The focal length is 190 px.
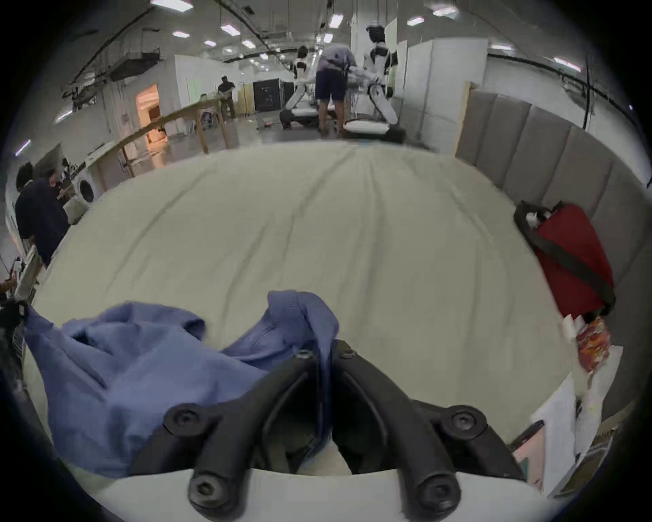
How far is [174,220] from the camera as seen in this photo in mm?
308

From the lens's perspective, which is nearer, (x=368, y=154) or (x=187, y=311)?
(x=187, y=311)

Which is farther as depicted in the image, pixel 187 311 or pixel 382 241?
pixel 382 241

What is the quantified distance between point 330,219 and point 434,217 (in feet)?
0.624

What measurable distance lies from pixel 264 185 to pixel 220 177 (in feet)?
0.544

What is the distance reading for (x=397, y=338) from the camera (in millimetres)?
174

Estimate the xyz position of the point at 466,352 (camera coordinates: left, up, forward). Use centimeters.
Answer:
(-15.2, -9.8, 15.7)

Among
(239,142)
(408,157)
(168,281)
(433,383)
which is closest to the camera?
(433,383)

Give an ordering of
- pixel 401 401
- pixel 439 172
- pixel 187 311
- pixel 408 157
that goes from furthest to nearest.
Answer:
pixel 408 157 → pixel 439 172 → pixel 187 311 → pixel 401 401

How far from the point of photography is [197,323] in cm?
17.2

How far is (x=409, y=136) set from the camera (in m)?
2.579

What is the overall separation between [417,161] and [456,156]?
0.334 metres

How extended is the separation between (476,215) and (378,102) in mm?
2043

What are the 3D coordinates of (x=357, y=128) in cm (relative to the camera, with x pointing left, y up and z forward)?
(-33.4, 139.8, 171.1)

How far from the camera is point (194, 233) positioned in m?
0.277

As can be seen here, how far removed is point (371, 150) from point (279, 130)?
3.234m

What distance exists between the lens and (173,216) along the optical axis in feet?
1.042

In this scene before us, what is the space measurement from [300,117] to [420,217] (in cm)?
330.6

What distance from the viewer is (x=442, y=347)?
163mm

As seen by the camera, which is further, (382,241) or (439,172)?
(439,172)

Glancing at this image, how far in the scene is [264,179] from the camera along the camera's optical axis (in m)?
0.401

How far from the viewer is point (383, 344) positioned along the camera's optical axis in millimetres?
170

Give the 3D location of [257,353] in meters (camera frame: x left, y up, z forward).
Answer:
(0.056, -0.076, 0.141)
